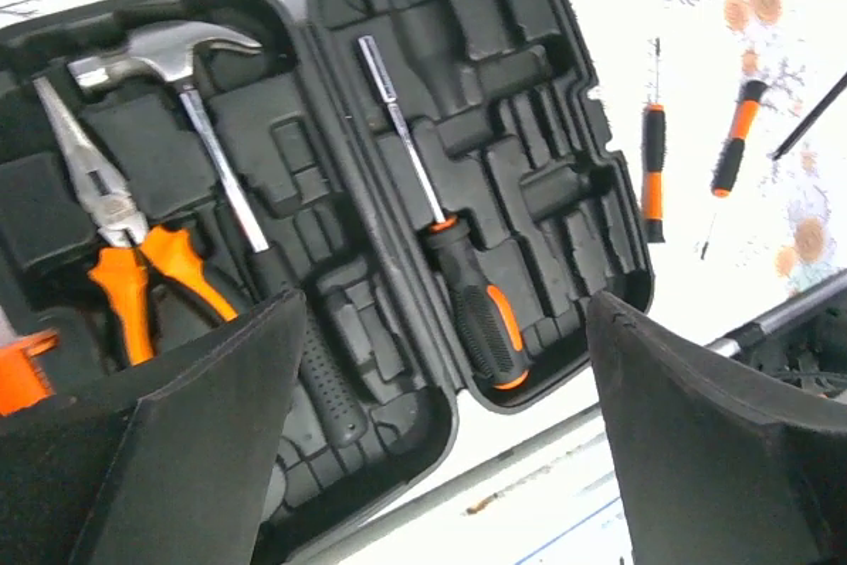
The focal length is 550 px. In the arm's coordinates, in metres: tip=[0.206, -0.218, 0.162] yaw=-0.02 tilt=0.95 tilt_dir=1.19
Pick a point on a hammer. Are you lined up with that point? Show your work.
Hammer: pixel (159, 50)
Spot straight below the gripper: (324, 268)
Error right in the picture ≈ -0.071 m
Error up in the picture ≈ 0.095 m
Picture right, in the arm's axes = (cos(yaw), sin(yaw)) = (cos(-0.02), sin(-0.02)) = (1.000, -0.020)
Picture up, in the arm's axes = (-sin(yaw), cos(yaw)) = (0.020, 1.000)
Move = error right * picture right + error up * picture up = -0.071 * (1.000, -0.020) + 0.095 * (0.020, 1.000) = (-0.069, 0.096) m
Goal = tip + move = (0.206, -0.218) + (-0.069, 0.096) = (0.137, -0.122) m
Distance to move = sqrt((-0.069)^2 + 0.096^2) = 0.118 m
Lined up (within 0.02 m)? 0.118 >= 0.02, so no
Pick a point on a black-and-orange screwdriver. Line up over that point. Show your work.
Black-and-orange screwdriver: pixel (487, 324)
Spot straight below the gripper: (324, 268)
Error right in the picture ≈ 0.081 m
Error up in the picture ≈ -0.030 m
Picture right, in the arm's axes = (cos(yaw), sin(yaw)) = (cos(-0.02), sin(-0.02)) = (1.000, -0.020)
Picture up, in the arm's axes = (-sin(yaw), cos(yaw)) = (0.020, 1.000)
Move = error right * picture right + error up * picture up = 0.081 * (1.000, -0.020) + (-0.030) * (0.020, 1.000) = (0.080, -0.032) m
Goal = tip + move = (0.206, -0.218) + (0.080, -0.032) = (0.286, -0.250) m
Distance to move = sqrt(0.080^2 + (-0.032)^2) = 0.086 m
Lined up already (within 0.02 m)? 0.086 >= 0.02, so no
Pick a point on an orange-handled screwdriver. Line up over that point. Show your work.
Orange-handled screwdriver: pixel (654, 114)
Spot straight below the gripper: (324, 268)
Error right in the picture ≈ 0.227 m
Error up in the picture ≈ 0.098 m
Picture right, in the arm's axes = (cos(yaw), sin(yaw)) = (cos(-0.02), sin(-0.02)) = (1.000, -0.020)
Picture up, in the arm's axes = (-sin(yaw), cos(yaw)) = (0.020, 1.000)
Move = error right * picture right + error up * picture up = 0.227 * (1.000, -0.020) + 0.098 * (0.020, 1.000) = (0.229, 0.093) m
Goal = tip + move = (0.206, -0.218) + (0.229, 0.093) = (0.435, -0.125) m
Distance to move = sqrt(0.229^2 + 0.093^2) = 0.247 m
Lined up already (within 0.02 m)? 0.247 >= 0.02, so no
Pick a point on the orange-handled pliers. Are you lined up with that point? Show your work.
Orange-handled pliers: pixel (100, 185)
Spot straight below the gripper: (324, 268)
Error right in the picture ≈ -0.093 m
Error up in the picture ≈ 0.038 m
Picture right, in the arm's axes = (cos(yaw), sin(yaw)) = (cos(-0.02), sin(-0.02)) = (1.000, -0.020)
Picture up, in the arm's axes = (-sin(yaw), cos(yaw)) = (0.020, 1.000)
Move = error right * picture right + error up * picture up = -0.093 * (1.000, -0.020) + 0.038 * (0.020, 1.000) = (-0.092, 0.040) m
Goal = tip + move = (0.206, -0.218) + (-0.092, 0.040) = (0.114, -0.178) m
Distance to move = sqrt((-0.092)^2 + 0.040^2) = 0.100 m
Lined up (within 0.02 m)? 0.100 >= 0.02, so no
